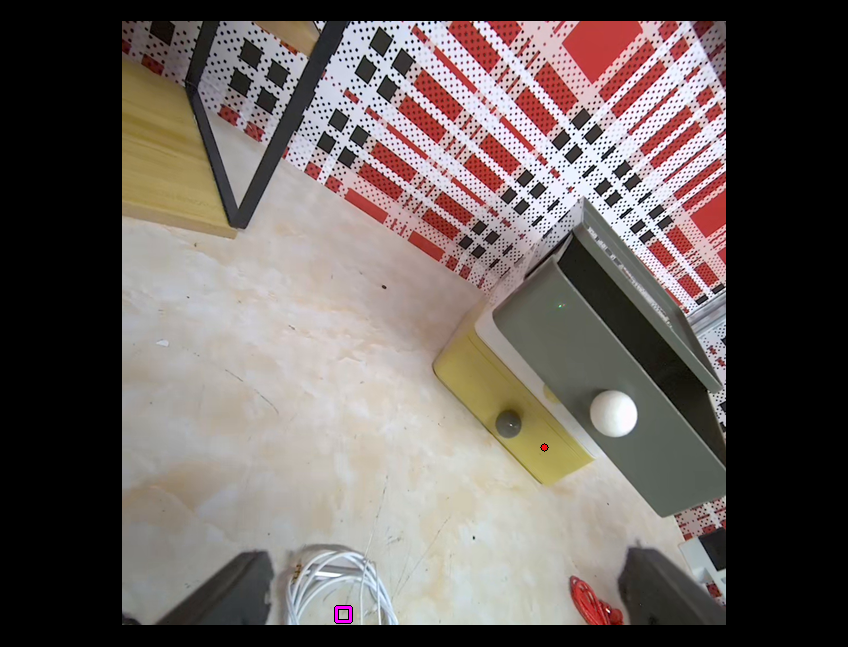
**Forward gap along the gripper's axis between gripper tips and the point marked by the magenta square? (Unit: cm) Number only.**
8.5

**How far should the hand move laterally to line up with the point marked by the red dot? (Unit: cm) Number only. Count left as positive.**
-11.2

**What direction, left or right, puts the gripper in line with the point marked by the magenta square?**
left

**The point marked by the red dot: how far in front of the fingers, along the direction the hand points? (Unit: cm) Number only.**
28.2

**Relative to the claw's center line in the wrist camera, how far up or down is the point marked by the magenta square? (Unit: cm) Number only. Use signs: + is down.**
16.1

